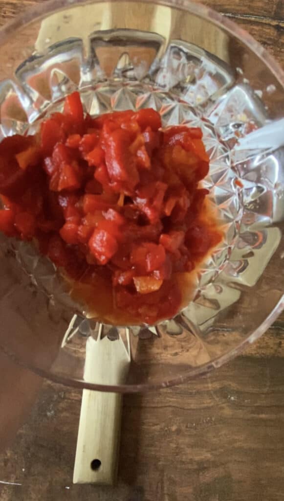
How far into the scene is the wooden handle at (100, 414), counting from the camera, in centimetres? Roughly 45.2 centimetres
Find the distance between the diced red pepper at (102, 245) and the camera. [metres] Roughly 0.412 metres
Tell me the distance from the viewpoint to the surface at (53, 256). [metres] Roughly 0.435 metres
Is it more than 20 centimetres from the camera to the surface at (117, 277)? Yes
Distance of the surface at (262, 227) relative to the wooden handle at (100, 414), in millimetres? Roughly 146 millimetres
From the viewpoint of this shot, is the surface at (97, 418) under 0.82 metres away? Yes
